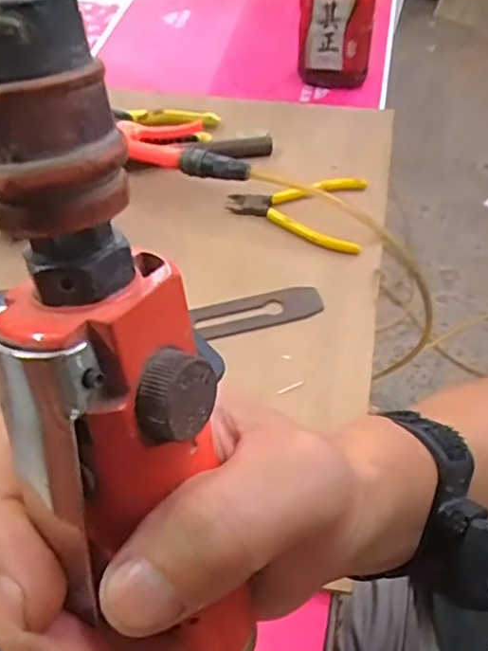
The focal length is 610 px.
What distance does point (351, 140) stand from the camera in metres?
0.686

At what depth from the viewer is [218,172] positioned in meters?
0.632

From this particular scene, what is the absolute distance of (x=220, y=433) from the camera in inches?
6.39

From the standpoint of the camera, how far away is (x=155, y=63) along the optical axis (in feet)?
2.948

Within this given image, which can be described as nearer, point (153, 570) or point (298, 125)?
point (153, 570)

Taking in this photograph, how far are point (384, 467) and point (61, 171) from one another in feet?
0.534

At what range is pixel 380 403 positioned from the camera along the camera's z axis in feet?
4.092

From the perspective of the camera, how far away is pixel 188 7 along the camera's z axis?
92.9 cm

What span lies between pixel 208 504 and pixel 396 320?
1.303 meters

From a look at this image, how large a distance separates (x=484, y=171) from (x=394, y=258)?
0.486 metres

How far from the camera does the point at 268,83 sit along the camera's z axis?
85.0cm

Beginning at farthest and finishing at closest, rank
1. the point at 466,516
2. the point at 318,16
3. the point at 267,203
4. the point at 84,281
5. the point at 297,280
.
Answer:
1. the point at 318,16
2. the point at 267,203
3. the point at 297,280
4. the point at 466,516
5. the point at 84,281

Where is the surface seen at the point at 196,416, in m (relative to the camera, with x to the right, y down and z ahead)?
(-0.010, 0.019, 0.128)

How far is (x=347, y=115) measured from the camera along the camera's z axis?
0.706m

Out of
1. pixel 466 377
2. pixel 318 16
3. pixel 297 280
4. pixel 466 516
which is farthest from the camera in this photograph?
pixel 466 377

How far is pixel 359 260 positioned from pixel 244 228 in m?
0.117

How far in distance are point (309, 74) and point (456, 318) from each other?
751mm

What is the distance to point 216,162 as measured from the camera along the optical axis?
0.628m

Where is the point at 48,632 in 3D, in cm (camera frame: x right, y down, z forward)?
(-4.3, 6.7, 12.9)

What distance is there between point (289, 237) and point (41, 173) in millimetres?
524

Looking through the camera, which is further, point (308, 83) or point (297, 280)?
point (308, 83)

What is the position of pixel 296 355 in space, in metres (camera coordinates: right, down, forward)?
(0.045, 0.027, 0.528)

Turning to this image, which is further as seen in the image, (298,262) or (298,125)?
(298,125)
